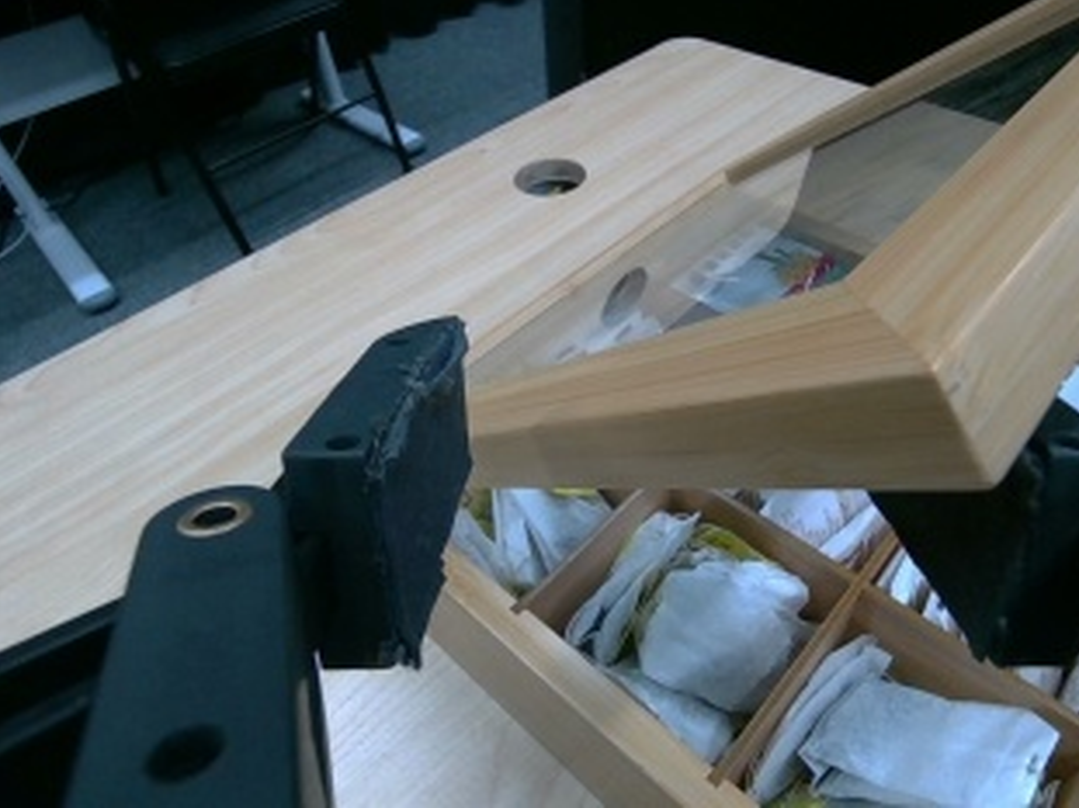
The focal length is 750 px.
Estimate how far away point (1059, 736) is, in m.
0.19
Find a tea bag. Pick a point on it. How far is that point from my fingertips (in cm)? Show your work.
Where the fingertips would meet: at (686, 435), depth ≈ 11.2 cm
Tea bag: at (907, 747), depth ≈ 18.9 cm
Forward = object depth − fingertip depth = 18.9 − 11.2 = 7.7 cm
Right of the fingertips ≈ 6.3 cm
Down from the fingertips ≈ 8.4 cm
Straight-line distance = √(forward² + right² + down²) = √(7.7² + 6.3² + 8.4²) = 13.0 cm
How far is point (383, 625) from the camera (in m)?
0.08
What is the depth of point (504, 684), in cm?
23.8
